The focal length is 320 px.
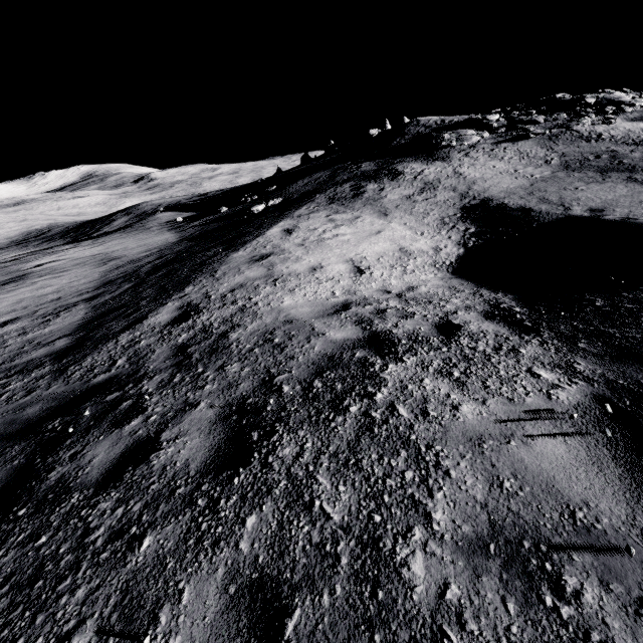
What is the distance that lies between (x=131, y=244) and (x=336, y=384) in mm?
19502

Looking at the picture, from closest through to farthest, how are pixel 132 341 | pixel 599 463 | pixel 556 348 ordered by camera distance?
pixel 599 463, pixel 556 348, pixel 132 341

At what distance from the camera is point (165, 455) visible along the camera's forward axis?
296cm

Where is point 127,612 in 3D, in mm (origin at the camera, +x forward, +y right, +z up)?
(1832, -1108, -1657)

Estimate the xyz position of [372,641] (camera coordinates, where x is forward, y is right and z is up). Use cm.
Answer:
(152, 24, -151)

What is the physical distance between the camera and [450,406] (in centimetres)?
285

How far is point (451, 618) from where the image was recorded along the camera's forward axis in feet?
5.06

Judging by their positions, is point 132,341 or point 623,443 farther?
point 132,341

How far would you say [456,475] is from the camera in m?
2.22

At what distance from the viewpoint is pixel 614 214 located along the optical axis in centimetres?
930

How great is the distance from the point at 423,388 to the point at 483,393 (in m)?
0.54

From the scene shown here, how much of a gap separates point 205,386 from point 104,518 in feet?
5.52

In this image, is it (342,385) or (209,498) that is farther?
(342,385)

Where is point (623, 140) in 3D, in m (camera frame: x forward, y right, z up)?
(16.95, 15.92, 9.56)

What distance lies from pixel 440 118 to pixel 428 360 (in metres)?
34.9

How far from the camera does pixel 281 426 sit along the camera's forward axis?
3.02 m

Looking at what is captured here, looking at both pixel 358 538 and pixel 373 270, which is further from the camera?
pixel 373 270

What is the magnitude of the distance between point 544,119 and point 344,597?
2917 cm

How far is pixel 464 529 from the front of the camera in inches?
74.5

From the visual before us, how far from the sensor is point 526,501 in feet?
6.47

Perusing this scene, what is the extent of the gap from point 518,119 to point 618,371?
26469 mm

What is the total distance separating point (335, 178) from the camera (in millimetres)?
21891

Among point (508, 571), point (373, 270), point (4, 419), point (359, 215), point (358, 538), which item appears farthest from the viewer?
point (359, 215)
